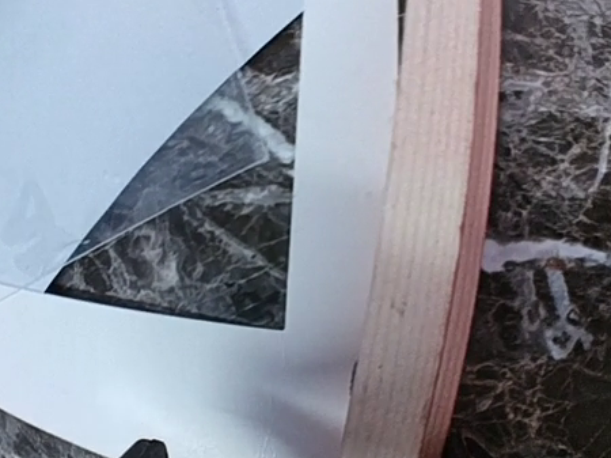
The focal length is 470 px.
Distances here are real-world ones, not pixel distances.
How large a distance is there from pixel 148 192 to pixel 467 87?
0.09 m

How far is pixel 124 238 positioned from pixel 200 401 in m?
0.05

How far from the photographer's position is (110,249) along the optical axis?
0.436 ft

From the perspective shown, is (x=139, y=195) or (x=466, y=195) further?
(x=139, y=195)

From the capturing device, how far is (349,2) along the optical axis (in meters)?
0.11

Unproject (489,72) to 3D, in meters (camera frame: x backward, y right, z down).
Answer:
(-0.088, 0.038, -0.033)

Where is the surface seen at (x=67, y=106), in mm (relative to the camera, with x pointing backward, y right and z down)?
(-141, -82, -42)

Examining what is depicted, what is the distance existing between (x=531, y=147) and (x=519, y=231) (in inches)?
0.77

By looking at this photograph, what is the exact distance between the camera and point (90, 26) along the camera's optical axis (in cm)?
14.1

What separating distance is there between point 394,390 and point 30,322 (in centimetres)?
12.8

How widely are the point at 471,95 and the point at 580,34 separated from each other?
0.04 meters

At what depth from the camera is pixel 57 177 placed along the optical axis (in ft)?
0.46

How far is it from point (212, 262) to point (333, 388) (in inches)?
1.76

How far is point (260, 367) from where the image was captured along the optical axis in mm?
113

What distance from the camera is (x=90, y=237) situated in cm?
13.5

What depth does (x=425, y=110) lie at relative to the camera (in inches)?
3.26

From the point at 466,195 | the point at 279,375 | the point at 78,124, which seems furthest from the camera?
the point at 78,124

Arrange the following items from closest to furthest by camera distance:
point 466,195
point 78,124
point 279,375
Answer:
point 466,195 → point 279,375 → point 78,124

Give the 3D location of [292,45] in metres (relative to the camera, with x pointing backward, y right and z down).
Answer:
(-0.117, -0.003, -0.049)

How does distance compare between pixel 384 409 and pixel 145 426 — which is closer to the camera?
pixel 384 409

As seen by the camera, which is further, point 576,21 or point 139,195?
point 139,195

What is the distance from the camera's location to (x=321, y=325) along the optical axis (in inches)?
4.30

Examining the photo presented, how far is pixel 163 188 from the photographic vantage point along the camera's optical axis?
0.417ft
